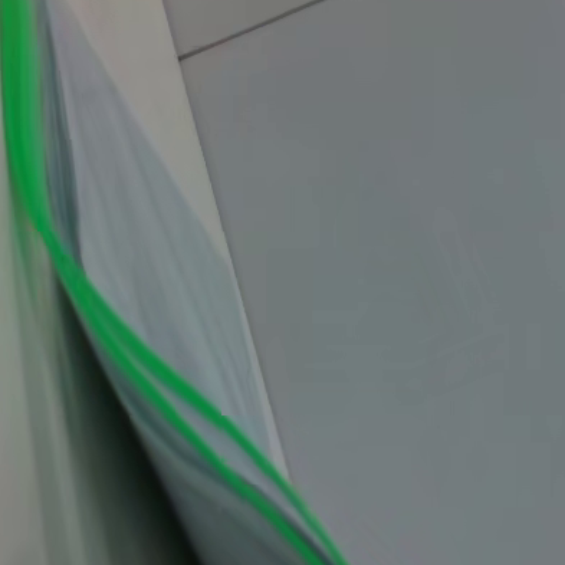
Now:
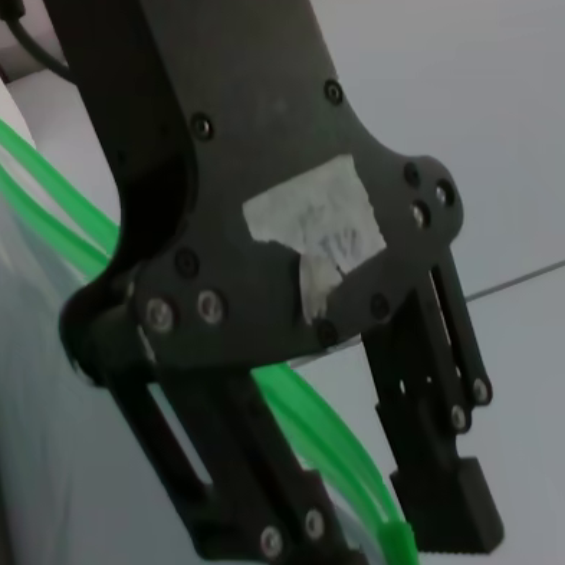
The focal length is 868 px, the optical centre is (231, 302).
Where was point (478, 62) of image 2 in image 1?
out of view
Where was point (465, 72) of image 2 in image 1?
out of view
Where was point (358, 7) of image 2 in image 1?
out of view
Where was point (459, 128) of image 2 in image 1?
out of view
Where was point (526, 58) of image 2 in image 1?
out of view
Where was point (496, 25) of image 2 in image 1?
out of view
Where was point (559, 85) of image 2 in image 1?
out of view
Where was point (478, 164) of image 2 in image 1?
out of view
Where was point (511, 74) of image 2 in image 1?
out of view
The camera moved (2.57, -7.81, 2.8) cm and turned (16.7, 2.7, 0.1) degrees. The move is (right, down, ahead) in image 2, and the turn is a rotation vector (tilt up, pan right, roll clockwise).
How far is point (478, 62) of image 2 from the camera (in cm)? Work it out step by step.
Match in image 1: out of view, so can't triangulate
Depth ≈ 69.9 cm
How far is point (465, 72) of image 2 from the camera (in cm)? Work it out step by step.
Match in image 1: out of view, so can't triangulate
Depth ≈ 69.4 cm
